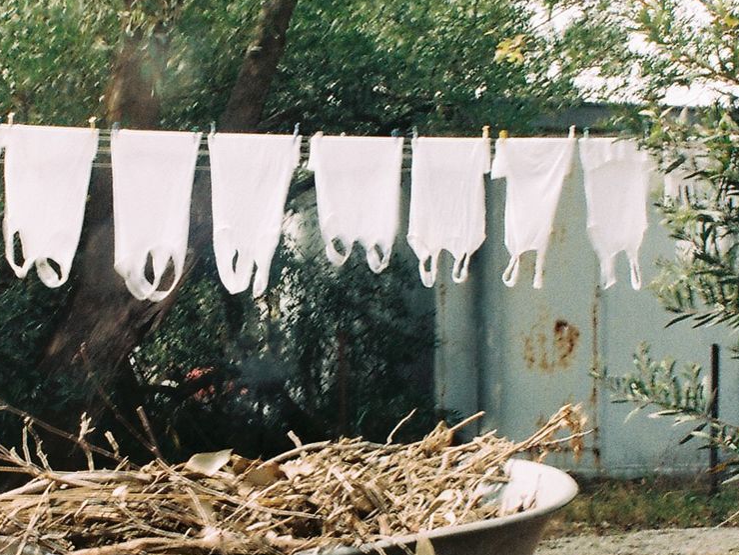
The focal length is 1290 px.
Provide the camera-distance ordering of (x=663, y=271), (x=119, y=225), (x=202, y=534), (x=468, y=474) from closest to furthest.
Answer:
(x=202, y=534), (x=468, y=474), (x=663, y=271), (x=119, y=225)

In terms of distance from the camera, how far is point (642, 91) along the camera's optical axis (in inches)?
177

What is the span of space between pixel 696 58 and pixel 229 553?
2.22 m

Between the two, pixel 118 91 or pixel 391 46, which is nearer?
pixel 118 91

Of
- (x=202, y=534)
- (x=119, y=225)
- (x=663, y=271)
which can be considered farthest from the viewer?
(x=119, y=225)

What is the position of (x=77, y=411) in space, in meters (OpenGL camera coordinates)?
(-2.05, -0.94, -8.87)

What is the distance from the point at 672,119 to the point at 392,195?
85.4 inches

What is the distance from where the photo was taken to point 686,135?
4.32 m

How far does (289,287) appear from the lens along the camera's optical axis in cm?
1059

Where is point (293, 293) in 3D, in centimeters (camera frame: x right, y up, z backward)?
(-63, -13, -1058)

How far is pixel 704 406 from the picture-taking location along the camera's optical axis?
4192 millimetres

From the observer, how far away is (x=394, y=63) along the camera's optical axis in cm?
1035

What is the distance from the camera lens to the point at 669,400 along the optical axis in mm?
4012

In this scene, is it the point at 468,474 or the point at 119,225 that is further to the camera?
the point at 119,225

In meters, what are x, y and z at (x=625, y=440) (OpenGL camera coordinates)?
(1.99, -1.29, -10.38)

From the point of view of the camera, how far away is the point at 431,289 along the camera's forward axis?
35.7 feet

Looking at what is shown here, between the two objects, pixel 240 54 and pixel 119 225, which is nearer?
pixel 119 225

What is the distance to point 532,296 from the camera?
10.5 metres

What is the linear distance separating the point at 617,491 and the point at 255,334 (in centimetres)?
308

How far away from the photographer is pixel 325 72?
10300 mm

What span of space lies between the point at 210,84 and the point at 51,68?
4.77 ft

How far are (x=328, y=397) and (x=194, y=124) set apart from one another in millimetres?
2505

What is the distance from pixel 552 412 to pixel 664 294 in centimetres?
623
